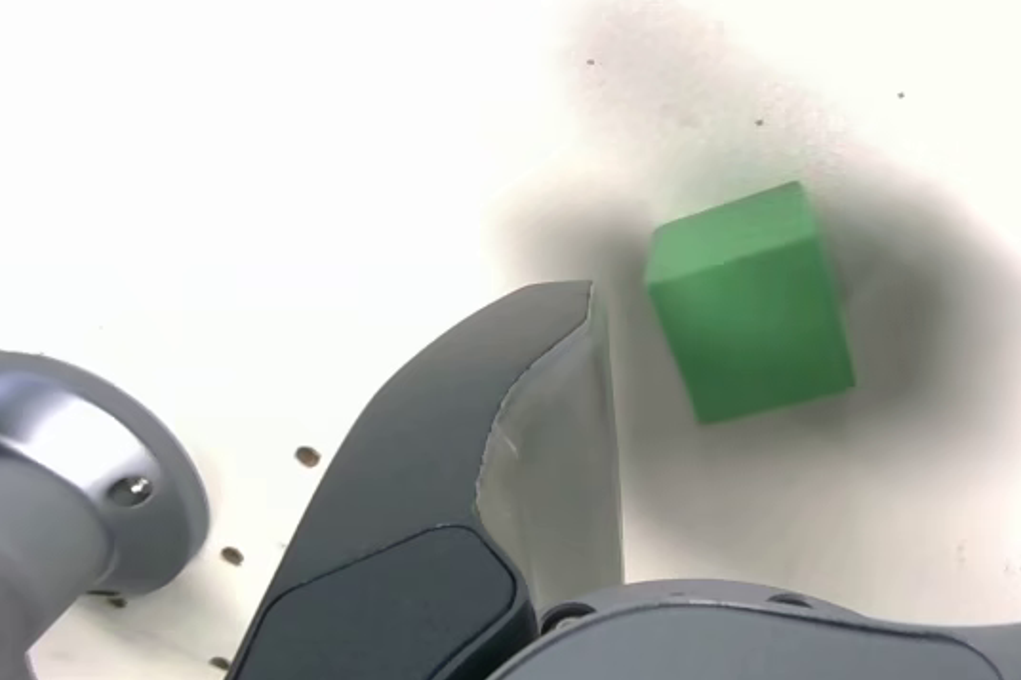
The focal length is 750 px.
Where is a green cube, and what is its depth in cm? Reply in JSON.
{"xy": [740, 284], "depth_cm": 16.3}
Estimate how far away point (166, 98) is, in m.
0.200
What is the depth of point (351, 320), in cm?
22.8
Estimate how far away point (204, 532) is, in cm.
28.1
